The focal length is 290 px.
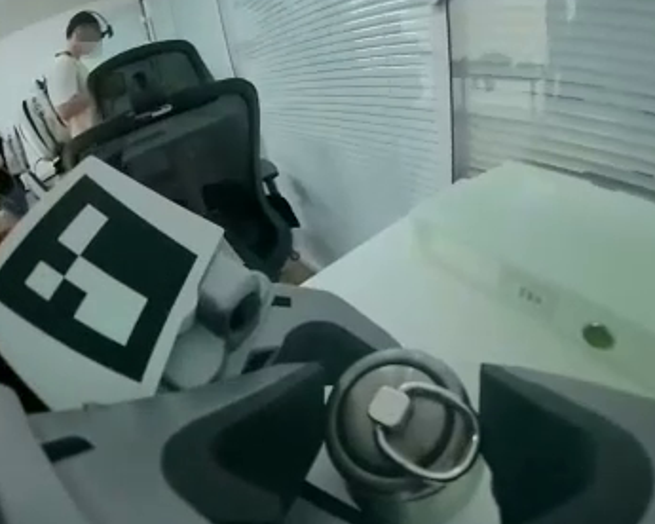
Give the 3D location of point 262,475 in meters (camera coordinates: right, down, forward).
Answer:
(-0.019, 0.055, 0.068)

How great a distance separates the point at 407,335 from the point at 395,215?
1.771 feet

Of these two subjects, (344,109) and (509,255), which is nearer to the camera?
(509,255)

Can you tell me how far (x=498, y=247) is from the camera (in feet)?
0.788

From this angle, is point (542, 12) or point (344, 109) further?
point (344, 109)

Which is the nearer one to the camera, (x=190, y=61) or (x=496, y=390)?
(x=496, y=390)

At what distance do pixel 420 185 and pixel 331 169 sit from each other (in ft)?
1.234

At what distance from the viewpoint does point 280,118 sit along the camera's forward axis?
1.002m

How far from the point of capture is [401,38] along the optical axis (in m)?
0.435

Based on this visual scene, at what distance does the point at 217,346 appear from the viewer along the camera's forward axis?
4.60 inches

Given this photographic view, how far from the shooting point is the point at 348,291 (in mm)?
331

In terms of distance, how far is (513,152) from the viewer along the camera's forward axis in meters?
0.387

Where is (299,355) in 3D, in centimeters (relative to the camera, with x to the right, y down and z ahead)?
(-1.7, 5.3, 16.3)

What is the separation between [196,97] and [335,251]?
0.775 metres

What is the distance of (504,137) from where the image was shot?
38.7 centimetres

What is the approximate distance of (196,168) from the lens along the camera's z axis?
73.4 centimetres

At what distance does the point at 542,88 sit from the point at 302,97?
2.309 feet
